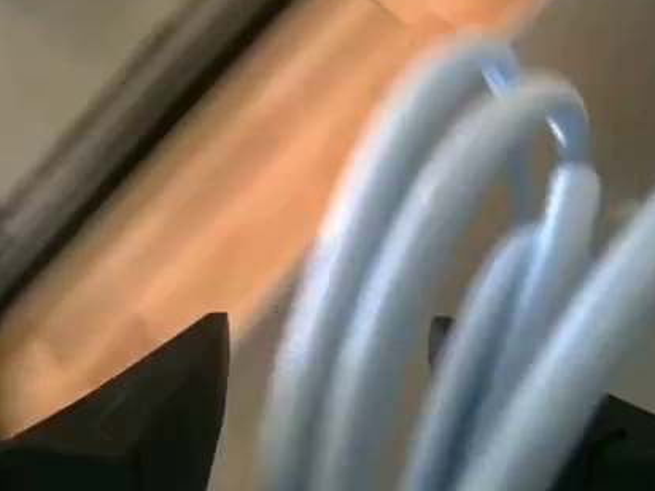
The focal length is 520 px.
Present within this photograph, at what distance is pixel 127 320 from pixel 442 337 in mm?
191

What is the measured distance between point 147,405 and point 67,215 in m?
0.240

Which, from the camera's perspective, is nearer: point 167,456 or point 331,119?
point 167,456

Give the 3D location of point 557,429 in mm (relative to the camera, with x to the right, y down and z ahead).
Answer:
(28, 23, 66)

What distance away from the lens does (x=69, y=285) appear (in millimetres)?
266

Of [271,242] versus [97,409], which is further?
[271,242]

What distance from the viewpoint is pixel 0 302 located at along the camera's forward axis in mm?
274

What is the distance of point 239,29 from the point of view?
263 mm

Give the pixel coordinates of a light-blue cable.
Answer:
(496, 310)

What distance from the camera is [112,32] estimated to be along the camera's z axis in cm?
162.4

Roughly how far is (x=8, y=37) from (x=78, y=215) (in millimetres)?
2055

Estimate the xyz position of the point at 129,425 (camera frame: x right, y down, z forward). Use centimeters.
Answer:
(-2.4, 2.2, 6.0)

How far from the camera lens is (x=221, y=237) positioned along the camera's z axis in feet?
0.789

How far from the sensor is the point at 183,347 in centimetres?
8.7

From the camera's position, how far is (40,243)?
0.891ft

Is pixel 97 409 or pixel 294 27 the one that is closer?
pixel 97 409

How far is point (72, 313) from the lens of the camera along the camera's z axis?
260mm

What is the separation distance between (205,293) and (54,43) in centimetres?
189.1
